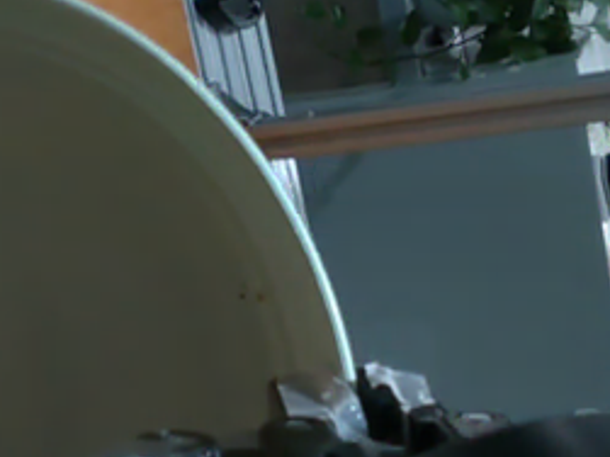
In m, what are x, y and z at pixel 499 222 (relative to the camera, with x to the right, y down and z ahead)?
(0.350, -0.013, 2.080)

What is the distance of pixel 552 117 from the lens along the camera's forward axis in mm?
777

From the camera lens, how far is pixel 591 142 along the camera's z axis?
2.067 metres

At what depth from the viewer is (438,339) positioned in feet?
7.069

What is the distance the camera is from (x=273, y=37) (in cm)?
225.1

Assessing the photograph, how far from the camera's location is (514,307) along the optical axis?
2100 mm

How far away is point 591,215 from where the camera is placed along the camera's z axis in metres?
2.028

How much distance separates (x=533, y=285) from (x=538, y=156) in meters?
0.235

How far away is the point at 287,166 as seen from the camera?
1030 millimetres

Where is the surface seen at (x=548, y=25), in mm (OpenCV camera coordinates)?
(458, -388, 2158)

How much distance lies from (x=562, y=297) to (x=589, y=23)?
551mm

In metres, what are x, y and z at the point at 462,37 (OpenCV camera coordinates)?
(0.311, -0.379, 2.226)

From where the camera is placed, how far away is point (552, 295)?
2.075 metres

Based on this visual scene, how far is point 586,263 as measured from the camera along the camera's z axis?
2048mm
